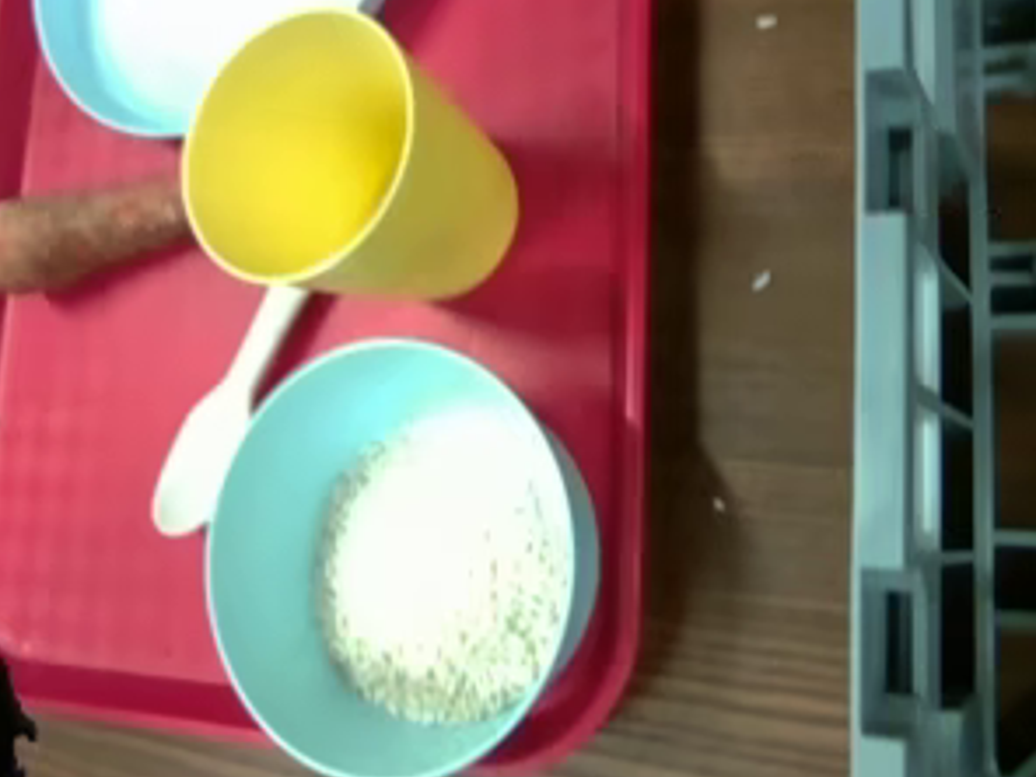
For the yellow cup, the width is 9 centimetres.
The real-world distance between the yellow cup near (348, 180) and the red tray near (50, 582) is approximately 20 centimetres.
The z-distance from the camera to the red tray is 42 centimetres.
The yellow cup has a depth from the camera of 35 centimetres.
